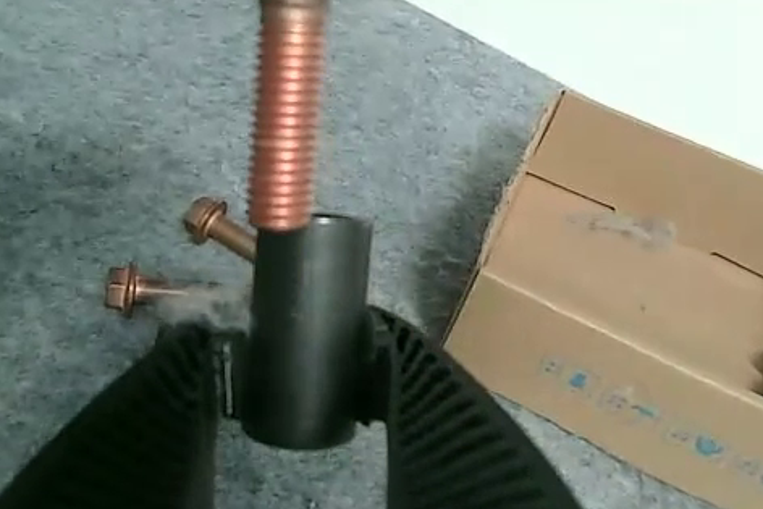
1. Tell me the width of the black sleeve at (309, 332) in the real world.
1.9 cm
